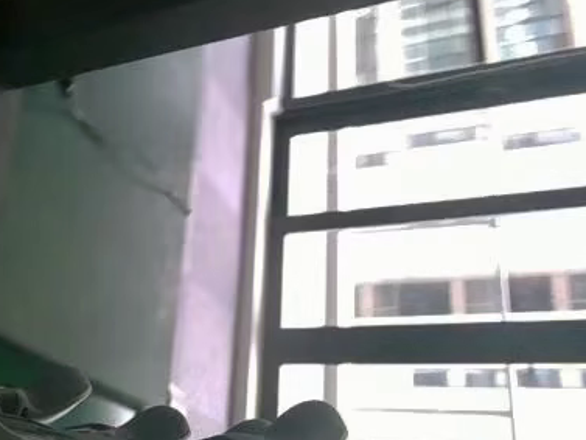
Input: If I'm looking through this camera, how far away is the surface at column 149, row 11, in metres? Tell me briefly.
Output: 0.366 m from the camera.
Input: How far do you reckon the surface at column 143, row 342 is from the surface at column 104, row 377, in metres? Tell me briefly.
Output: Just about 0.080 m.
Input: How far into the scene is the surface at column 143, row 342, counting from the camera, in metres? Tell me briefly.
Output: Its depth is about 0.640 m.
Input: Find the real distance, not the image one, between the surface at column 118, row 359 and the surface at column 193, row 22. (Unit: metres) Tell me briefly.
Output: Roughly 0.341 m.
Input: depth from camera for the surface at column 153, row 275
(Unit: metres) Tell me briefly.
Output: It's roughly 0.672 m from the lens.
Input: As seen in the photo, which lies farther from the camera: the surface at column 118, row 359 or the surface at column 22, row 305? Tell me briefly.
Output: The surface at column 118, row 359 is the more distant one.
